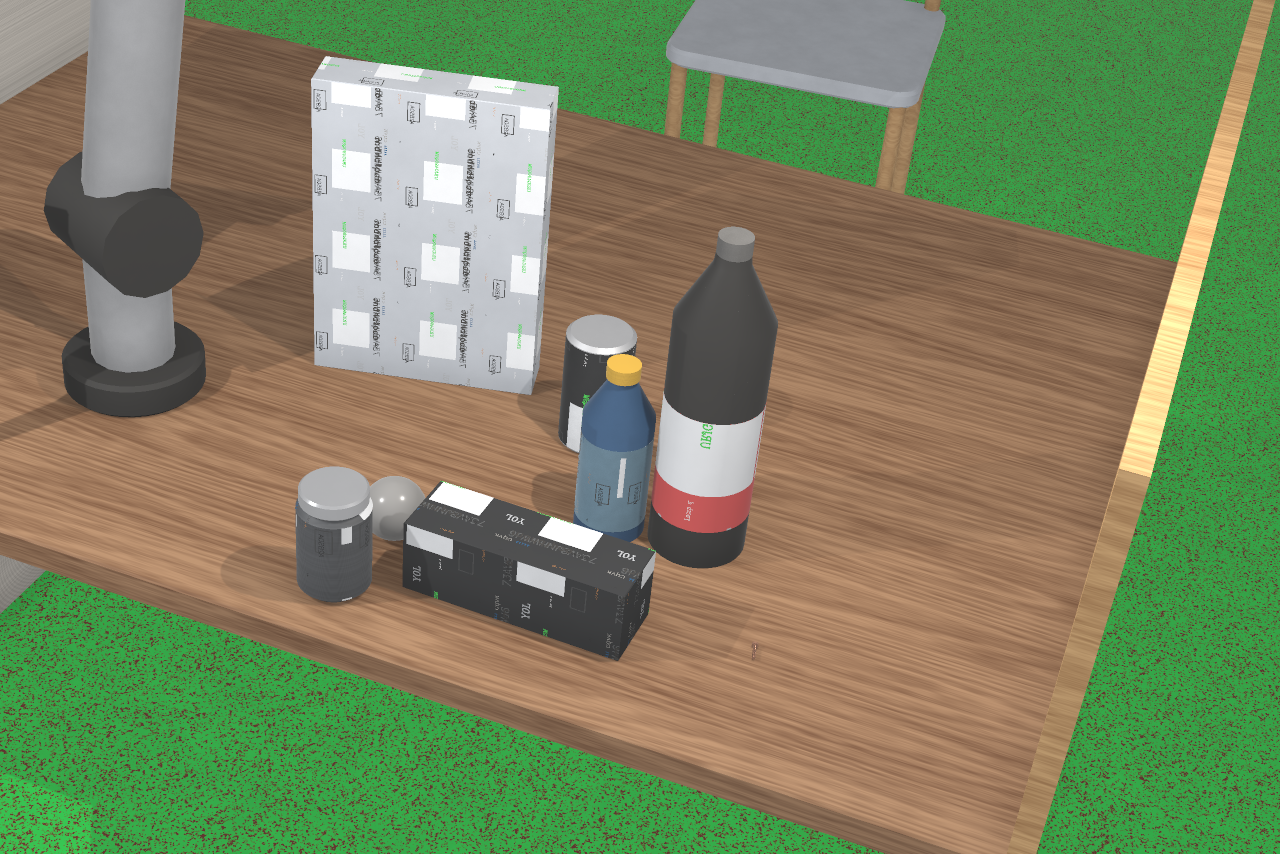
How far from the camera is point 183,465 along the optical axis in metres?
1.716

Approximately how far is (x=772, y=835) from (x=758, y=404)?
0.955 metres

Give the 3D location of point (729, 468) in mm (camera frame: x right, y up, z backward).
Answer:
(76, -35, -1602)

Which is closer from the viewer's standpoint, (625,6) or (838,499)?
(838,499)

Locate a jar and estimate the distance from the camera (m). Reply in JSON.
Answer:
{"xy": [334, 534], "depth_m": 1.532}

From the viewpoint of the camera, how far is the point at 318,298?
5.978ft

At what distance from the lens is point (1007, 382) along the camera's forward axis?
1.956m

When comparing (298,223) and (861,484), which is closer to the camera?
(861,484)

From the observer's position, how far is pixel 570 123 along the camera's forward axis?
2.360 m

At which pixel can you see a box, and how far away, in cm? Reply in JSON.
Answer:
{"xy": [430, 223], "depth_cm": 176.1}

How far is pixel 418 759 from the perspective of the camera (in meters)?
2.423

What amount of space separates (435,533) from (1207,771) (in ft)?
4.604

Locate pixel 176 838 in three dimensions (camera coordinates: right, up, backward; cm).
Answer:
(-56.1, -49.8, -228.0)

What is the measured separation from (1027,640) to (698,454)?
32.8 centimetres

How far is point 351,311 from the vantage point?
182.6cm

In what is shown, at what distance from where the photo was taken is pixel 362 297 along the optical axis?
5.957 feet

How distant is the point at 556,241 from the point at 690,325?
0.605 metres

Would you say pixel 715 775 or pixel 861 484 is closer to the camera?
pixel 715 775

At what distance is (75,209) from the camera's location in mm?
1682
